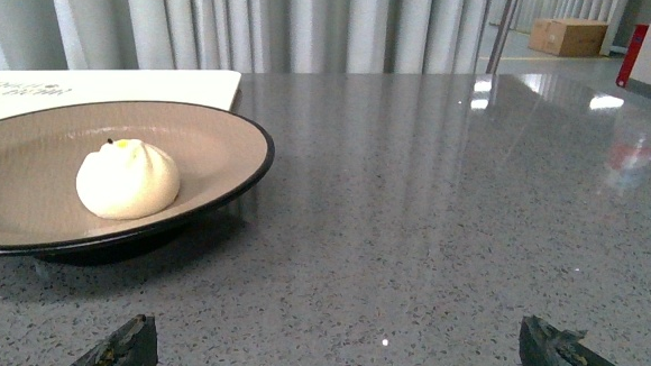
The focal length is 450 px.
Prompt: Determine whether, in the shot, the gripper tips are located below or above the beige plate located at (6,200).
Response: In the shot, the gripper tips are below the beige plate located at (6,200).

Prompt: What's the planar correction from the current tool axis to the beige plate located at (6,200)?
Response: It's 191mm to the left and 56mm down in the gripper's frame.

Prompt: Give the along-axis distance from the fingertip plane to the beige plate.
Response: The beige plate is 178mm ahead.

